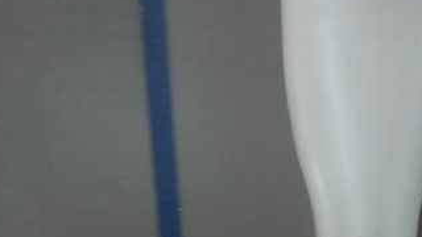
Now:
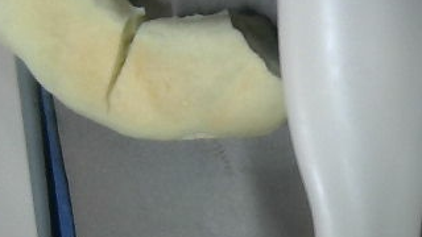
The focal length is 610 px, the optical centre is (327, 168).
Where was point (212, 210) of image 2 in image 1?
out of view
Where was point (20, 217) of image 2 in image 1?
out of view
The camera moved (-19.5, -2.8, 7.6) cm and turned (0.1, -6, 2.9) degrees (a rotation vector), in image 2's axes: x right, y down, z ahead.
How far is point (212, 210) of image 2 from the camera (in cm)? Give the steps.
Same point in image 1: out of view, so can't triangulate
Estimated depth ≈ 18.7 cm
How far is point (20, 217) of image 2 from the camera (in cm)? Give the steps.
Same point in image 1: out of view, so can't triangulate
Estimated depth ≈ 18.6 cm
